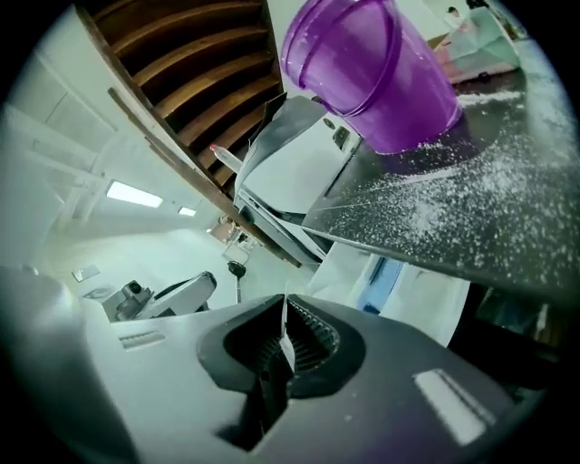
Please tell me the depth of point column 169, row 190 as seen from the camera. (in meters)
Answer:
The camera is 2.333 m from point column 169, row 190.
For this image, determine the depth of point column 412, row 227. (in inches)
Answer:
Approximately 2.5 in.
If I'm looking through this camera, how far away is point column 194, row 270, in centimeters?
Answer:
It's roughly 244.1 cm from the lens.
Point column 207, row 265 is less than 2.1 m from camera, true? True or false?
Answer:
false
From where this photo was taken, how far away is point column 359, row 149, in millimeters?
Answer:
Point column 359, row 149 sits about 212 mm away.
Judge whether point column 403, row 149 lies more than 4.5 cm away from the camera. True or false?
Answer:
true
